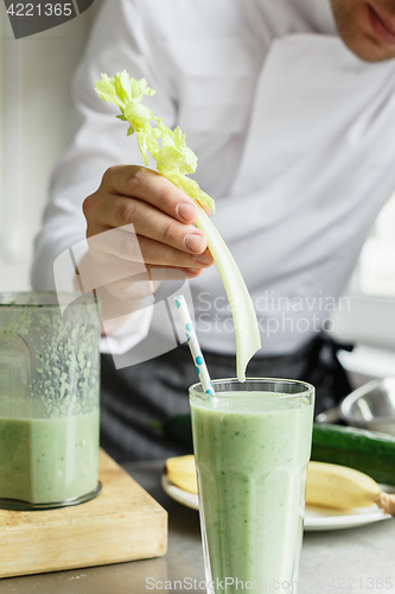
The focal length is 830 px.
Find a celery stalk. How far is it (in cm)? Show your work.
Position in the image: (178, 174)
Endpoints: (123, 71), (259, 347)
Apparent span = √((259 − 123)² + (347 − 71)²) = 308 px
Real span ≈ 22.2 cm
Distance = focal length × real span ÷ apparent span = 830 × 22.2 ÷ 308 = 59.8 cm
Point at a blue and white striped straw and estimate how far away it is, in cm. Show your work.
Position in the image: (193, 345)
Endpoints: (178, 296), (210, 393)
Apparent span = √((210 − 178)² + (393 − 296)²) = 102 px
Real span ≈ 7.4 cm
Distance = focal length × real span ÷ apparent span = 830 × 7.4 ÷ 102 = 60.2 cm
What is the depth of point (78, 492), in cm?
68.3
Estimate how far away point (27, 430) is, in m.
0.664
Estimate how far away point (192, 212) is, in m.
0.618
